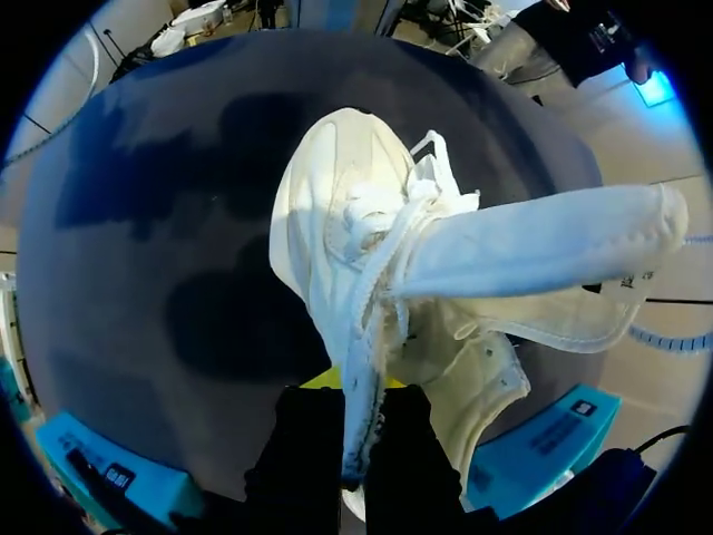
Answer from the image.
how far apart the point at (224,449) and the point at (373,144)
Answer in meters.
Around 0.324 meters.
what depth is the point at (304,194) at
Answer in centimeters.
Around 11.1 centimeters.
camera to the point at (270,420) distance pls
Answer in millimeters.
Around 196 millimeters.
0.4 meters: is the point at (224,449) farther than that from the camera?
No.
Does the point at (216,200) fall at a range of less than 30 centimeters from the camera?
Yes.
